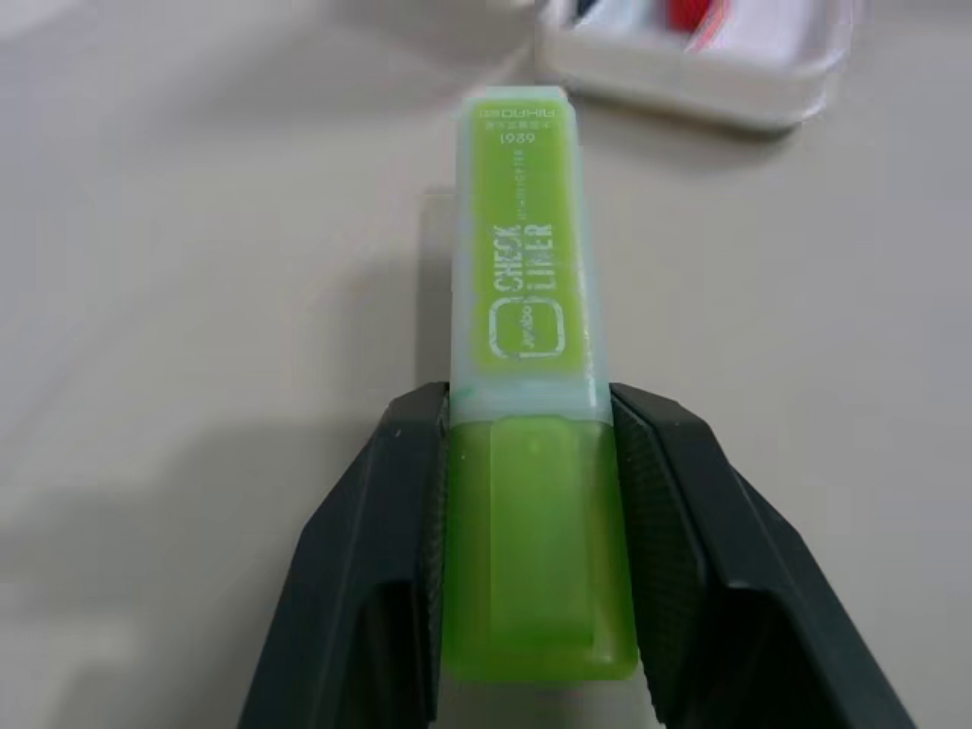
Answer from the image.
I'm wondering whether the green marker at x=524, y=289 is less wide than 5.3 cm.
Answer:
Yes.
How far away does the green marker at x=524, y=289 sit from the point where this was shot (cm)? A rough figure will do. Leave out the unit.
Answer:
10
